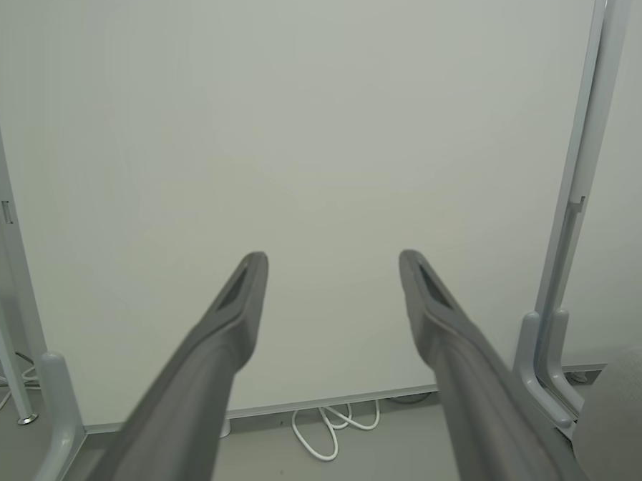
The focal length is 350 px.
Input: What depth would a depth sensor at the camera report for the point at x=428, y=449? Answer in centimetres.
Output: Approx. 71.3 centimeters.
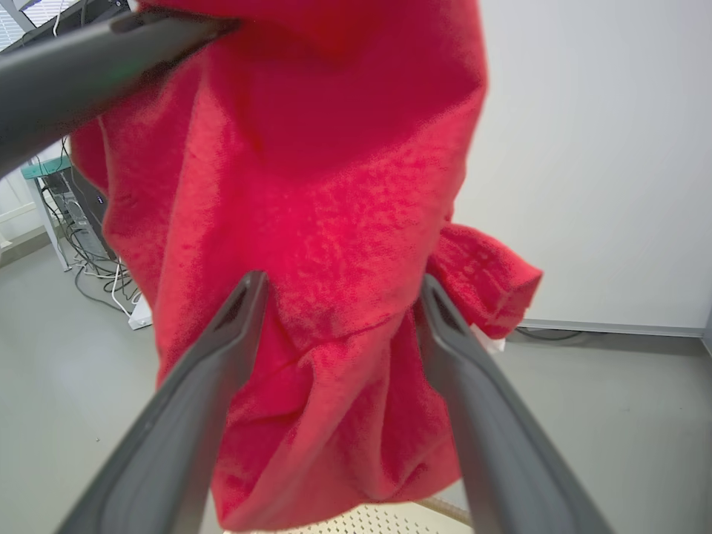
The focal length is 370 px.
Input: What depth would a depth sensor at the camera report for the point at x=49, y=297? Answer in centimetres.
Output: Approx. 148.7 centimeters.
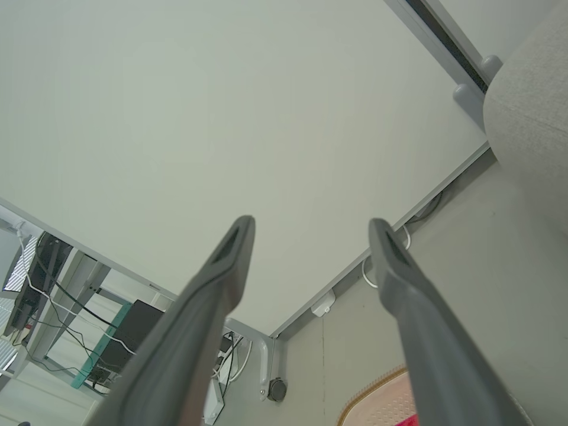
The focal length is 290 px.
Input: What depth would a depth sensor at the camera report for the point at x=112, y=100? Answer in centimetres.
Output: Approx. 68.5 centimeters.
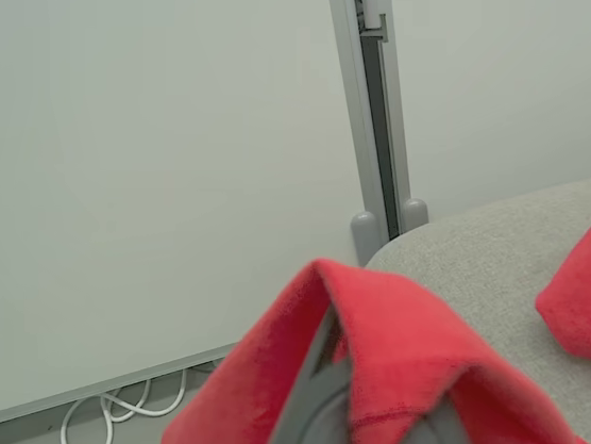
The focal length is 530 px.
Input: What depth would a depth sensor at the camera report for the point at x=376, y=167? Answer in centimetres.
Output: Approx. 76.1 centimeters.
